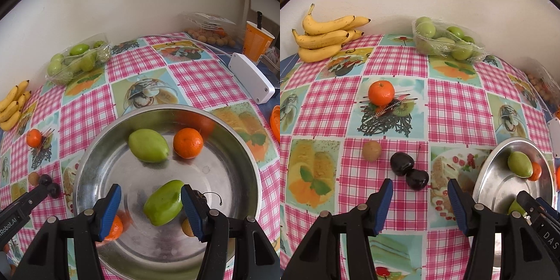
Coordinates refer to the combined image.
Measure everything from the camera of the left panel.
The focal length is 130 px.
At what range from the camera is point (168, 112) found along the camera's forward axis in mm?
166

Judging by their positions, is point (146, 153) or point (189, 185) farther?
point (146, 153)

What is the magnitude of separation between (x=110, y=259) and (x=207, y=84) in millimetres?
314

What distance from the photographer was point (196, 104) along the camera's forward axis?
19.6cm

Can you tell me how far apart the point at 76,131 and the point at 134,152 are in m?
0.13

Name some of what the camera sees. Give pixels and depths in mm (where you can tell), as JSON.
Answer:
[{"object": "small brown fruit", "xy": [186, 226]}, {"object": "steel bowl", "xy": [252, 172], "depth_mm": 112}]

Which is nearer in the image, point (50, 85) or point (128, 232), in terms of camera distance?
point (128, 232)

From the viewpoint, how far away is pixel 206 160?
6.20 inches

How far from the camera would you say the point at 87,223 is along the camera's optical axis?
0.06m

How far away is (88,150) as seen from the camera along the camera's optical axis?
16.3cm

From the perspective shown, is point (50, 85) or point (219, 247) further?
point (50, 85)

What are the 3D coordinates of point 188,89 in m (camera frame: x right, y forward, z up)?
(0.083, 0.210, 0.090)

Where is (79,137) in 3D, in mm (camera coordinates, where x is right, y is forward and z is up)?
(-106, 216, 6)

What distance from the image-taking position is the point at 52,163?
0.684 ft

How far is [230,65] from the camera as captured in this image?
0.21 m

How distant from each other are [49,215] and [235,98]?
40.3 centimetres

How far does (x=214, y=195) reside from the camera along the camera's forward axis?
5.48 inches

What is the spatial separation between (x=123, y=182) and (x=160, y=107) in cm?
11.1
